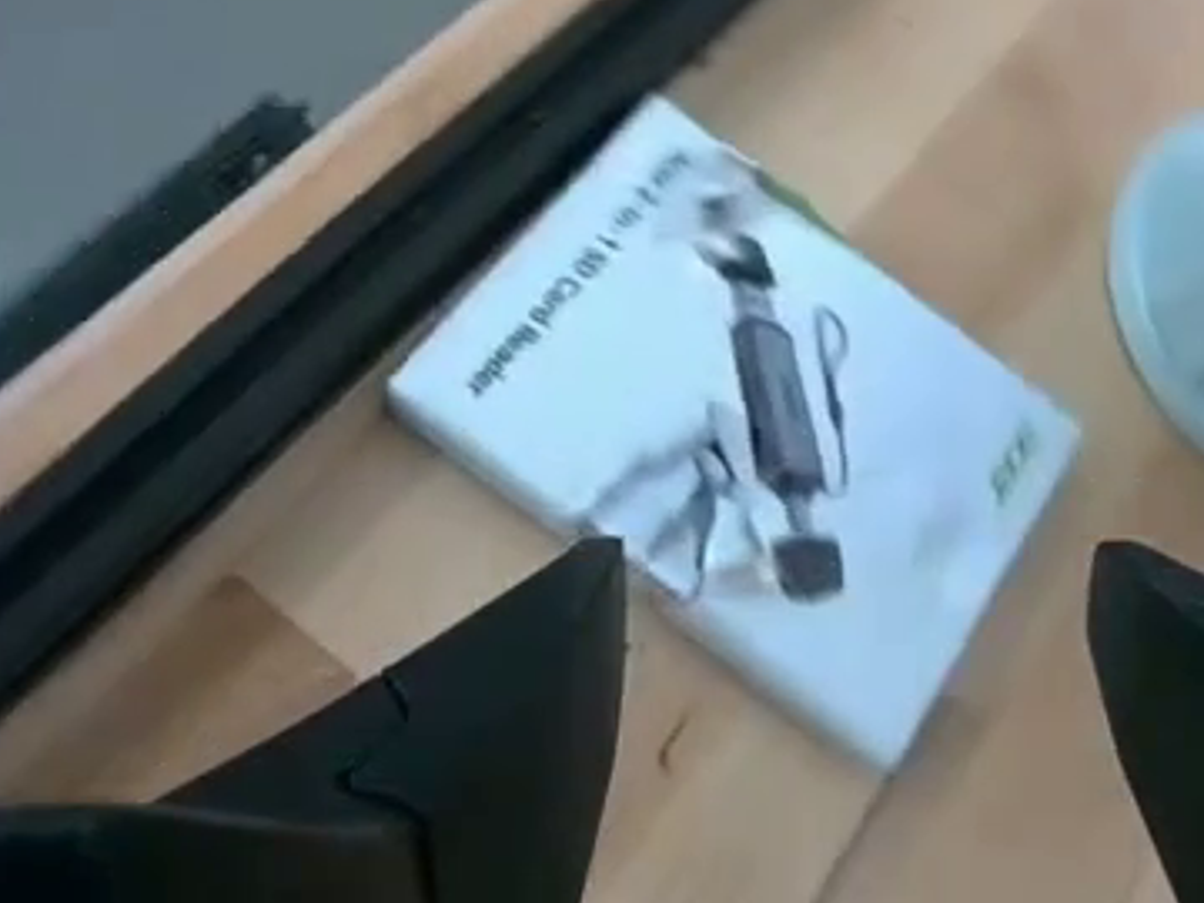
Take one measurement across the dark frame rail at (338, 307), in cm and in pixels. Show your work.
Actual span ≈ 2.3 cm
Opposite edges: (291, 254), (379, 354)
Span in the image = √((379 − 291)² + (354 − 254)²) = 133 px
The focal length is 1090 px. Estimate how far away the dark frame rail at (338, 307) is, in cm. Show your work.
Depth = focal length × actual span / span in the image = 1090 × 2.3 / 133 = 18.8 cm
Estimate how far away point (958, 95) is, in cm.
26.3
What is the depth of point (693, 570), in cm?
19.7
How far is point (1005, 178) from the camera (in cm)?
26.0
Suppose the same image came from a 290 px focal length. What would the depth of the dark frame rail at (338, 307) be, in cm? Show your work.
Depth = focal length × actual span / span in the image = 290 × 2.3 / 133 = 5.0 cm
